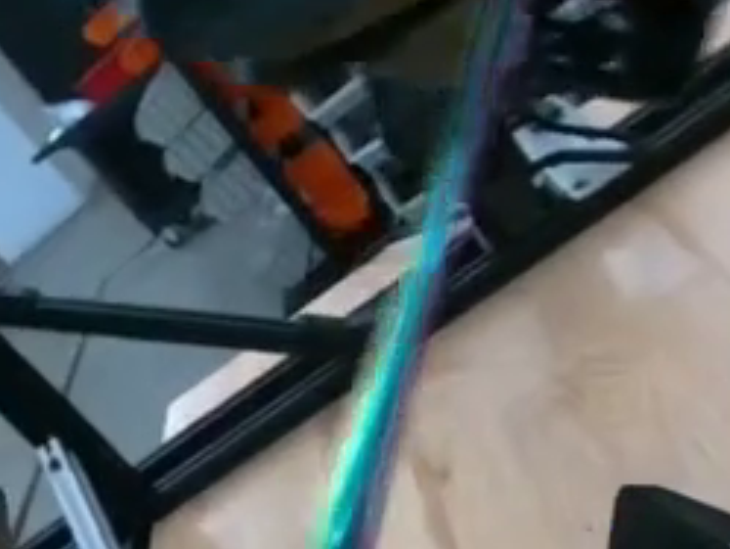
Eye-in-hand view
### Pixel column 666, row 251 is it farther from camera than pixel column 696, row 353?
Yes.

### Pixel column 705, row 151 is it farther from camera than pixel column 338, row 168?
No.

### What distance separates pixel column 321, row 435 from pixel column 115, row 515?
6.9 in.

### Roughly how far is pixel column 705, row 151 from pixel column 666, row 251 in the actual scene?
4.0 in.

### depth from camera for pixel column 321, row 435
26.4 in.

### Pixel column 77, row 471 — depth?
26.4 in.

